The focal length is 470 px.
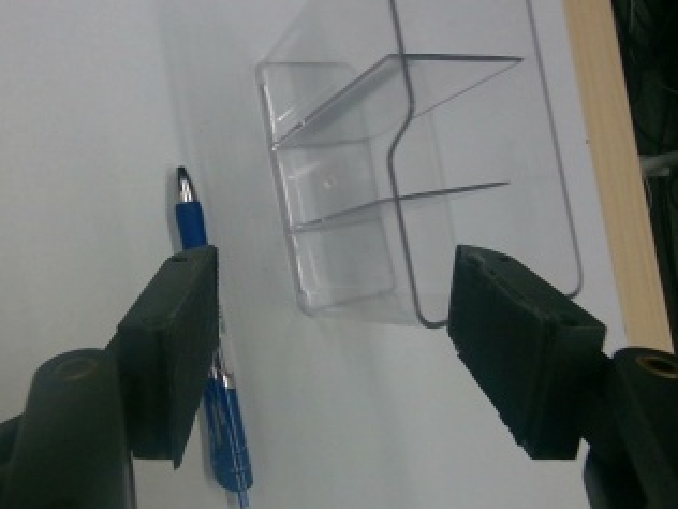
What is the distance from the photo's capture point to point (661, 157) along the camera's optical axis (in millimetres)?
1534

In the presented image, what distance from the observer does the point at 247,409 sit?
0.694 feet

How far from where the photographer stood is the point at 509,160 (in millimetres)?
191

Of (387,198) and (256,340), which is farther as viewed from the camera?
(256,340)

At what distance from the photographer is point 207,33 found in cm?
21.6

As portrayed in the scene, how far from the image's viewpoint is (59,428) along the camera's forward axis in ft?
0.17

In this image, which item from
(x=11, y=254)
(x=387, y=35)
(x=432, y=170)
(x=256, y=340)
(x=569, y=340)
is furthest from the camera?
(x=432, y=170)

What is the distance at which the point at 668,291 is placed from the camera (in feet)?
5.37

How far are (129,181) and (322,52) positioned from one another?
0.316ft

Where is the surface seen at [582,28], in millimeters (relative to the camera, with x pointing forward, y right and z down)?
(394, 194, -182)

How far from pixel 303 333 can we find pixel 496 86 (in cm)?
13.7

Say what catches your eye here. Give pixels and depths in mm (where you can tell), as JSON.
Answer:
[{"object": "clear plastic divided organiser", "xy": [398, 179]}, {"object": "blue ballpoint pen", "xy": [226, 432], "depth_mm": 196}]

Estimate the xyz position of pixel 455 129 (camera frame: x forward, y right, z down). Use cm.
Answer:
(21.0, 5.0, -5.4)

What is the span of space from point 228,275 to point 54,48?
0.394 ft

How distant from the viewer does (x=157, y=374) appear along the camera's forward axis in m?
0.07

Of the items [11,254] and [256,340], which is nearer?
[11,254]

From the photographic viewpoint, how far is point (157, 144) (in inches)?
7.85

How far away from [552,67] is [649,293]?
8.27 inches
